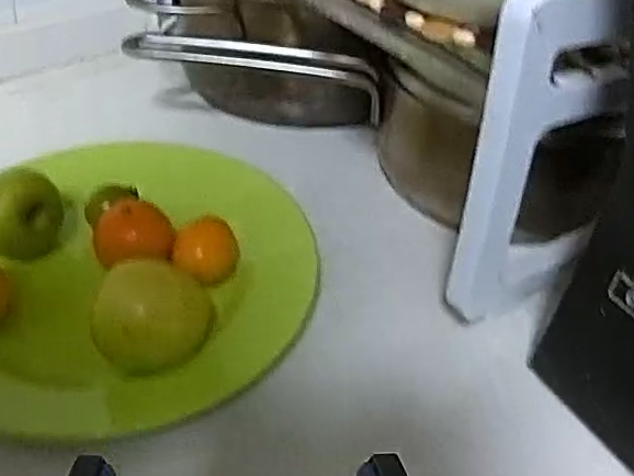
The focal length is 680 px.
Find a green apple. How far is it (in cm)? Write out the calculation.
Location: (15, 205)
Edge pixels: (20, 167), (20, 259)
Size in pixels = 259 - 167 = 92 px
Physical size ≈ 4.9 cm
Distance from the camera = focal length · physical size / size in pixels = 680 · 4.9 / 92 = 36.2 cm
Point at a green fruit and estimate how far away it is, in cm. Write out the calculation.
Location: (149, 309)
Edge pixels: (100, 287), (195, 350)
Size in pixels = √((195 - 100)² + (350 - 287)²) = 114 px
Physical size ≈ 4.8 cm
Distance from the camera = focal length · physical size / size in pixels = 680 · 4.8 / 114 = 28.6 cm
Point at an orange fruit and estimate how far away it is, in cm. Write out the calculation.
Location: (204, 250)
Edge pixels: (180, 230), (235, 268)
Size in pixels = √((235 - 180)² + (268 - 230)²) = 67 px
Physical size ≈ 3.3 cm
Distance from the camera = focal length · physical size / size in pixels = 680 · 3.3 / 67 = 33.5 cm
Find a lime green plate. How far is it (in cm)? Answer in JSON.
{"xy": [34, 378], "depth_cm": 29.3}
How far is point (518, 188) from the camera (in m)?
0.263
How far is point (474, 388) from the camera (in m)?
0.296
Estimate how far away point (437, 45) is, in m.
0.274
